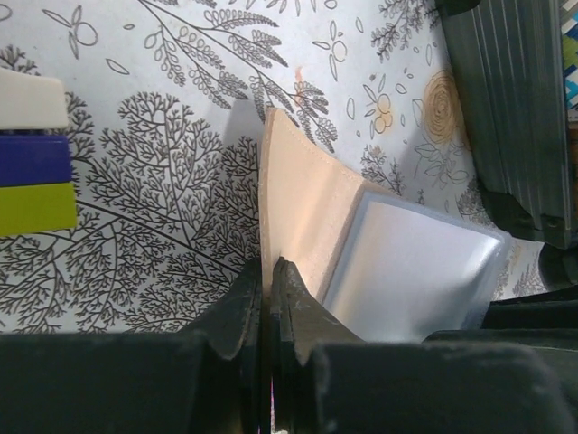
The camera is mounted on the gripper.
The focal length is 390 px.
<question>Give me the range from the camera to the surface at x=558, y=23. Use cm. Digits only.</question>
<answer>16.2</answer>
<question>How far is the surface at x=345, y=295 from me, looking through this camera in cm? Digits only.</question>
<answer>17.9</answer>
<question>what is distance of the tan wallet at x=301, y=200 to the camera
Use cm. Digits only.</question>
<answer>15.5</answer>
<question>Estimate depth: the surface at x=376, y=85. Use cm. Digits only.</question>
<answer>17.8</answer>
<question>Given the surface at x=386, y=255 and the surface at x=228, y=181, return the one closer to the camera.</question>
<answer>surface at x=228, y=181</answer>
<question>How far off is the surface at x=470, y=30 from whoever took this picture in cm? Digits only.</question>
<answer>18.3</answer>
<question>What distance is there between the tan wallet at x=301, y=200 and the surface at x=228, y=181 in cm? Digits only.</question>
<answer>3.2</answer>
